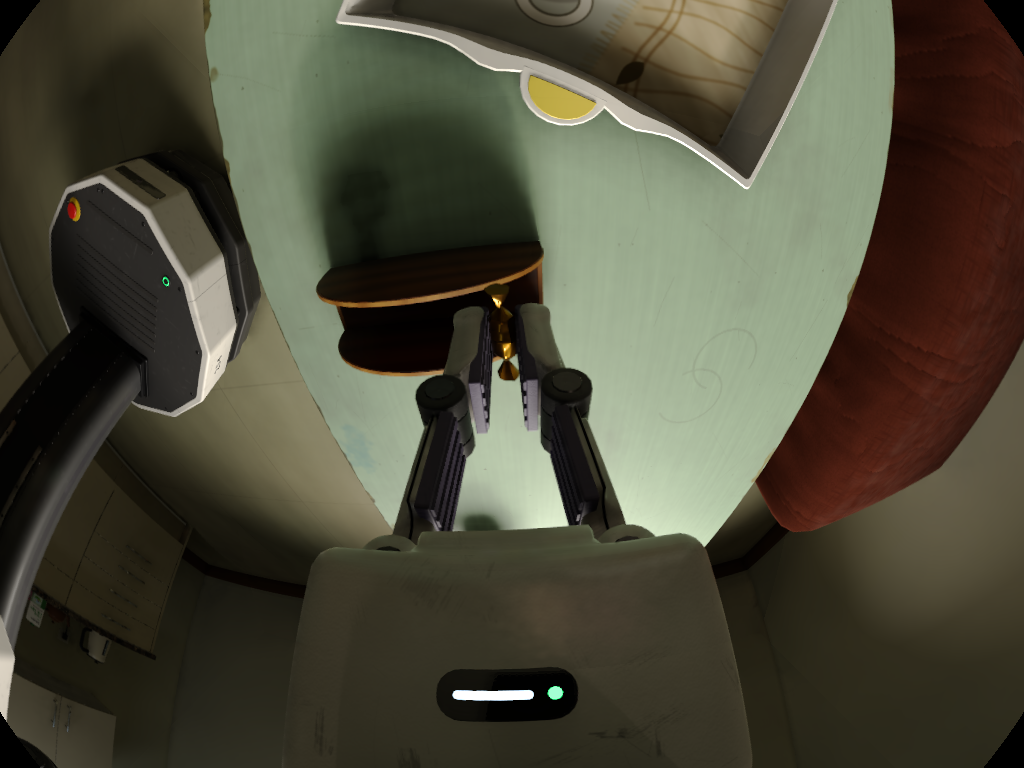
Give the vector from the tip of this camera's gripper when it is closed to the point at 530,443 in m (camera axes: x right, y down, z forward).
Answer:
(0.020, 0.066, 0.197)

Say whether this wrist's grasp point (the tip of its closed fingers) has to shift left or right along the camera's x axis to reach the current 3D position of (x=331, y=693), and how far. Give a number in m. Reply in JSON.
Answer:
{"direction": "left", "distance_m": 0.023}

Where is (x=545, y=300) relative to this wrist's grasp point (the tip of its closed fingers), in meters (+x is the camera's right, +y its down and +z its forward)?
(0.025, -0.044, 0.103)

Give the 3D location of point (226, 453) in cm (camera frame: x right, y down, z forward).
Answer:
(-105.8, 25.8, 105.5)

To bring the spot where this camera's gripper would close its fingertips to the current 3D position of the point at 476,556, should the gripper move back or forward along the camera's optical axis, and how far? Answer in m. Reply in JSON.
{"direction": "back", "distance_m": 0.081}

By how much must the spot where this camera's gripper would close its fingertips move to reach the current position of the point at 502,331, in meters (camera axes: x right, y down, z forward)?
(-0.001, -0.008, -0.002)

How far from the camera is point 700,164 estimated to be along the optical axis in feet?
0.579

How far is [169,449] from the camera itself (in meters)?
1.051

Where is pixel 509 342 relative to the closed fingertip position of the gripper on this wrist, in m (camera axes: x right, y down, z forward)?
(0.002, -0.004, 0.000)

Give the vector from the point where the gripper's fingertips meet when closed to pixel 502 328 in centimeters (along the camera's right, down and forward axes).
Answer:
(0.0, -0.9, -0.3)

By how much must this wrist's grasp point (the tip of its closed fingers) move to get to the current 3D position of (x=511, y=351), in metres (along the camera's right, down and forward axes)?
(0.003, -0.001, 0.004)

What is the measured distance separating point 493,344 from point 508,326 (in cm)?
1.1

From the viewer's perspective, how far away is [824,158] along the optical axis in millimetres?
159

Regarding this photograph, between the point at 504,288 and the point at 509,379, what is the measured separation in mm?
38

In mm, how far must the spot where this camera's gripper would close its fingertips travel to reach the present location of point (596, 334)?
140

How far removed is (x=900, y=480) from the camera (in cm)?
50.9

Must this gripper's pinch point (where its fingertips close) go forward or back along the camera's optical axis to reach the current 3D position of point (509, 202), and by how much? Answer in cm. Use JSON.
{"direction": "forward", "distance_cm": 6.0}

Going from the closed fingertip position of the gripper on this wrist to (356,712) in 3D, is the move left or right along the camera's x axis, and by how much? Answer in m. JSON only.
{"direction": "left", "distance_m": 0.019}

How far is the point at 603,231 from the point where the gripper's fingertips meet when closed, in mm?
125
